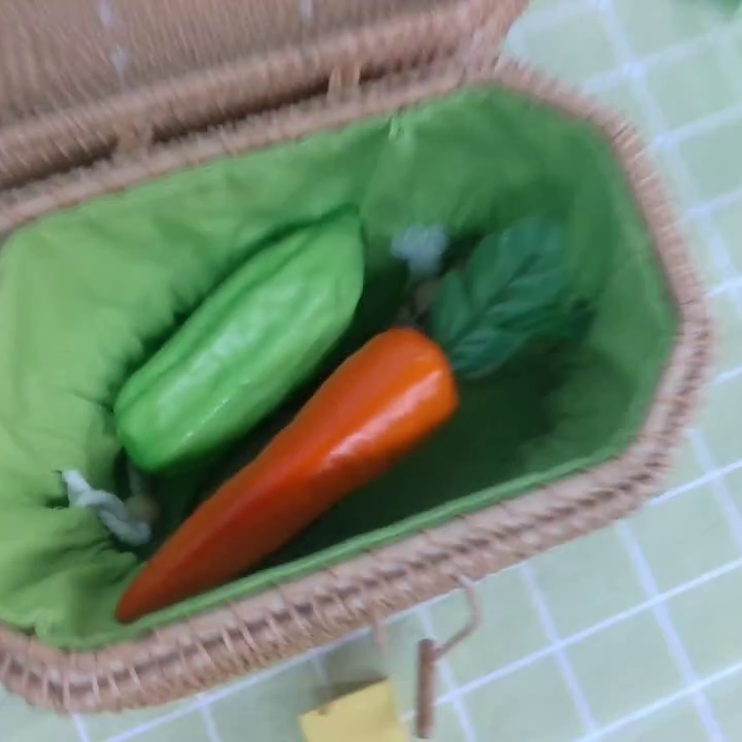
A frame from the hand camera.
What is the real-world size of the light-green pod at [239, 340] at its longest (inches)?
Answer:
4.9
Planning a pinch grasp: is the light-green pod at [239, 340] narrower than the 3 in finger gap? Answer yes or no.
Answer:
yes
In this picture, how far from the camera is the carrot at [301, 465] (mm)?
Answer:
332
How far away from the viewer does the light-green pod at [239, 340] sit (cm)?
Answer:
35.0
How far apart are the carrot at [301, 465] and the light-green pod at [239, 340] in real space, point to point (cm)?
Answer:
5.6
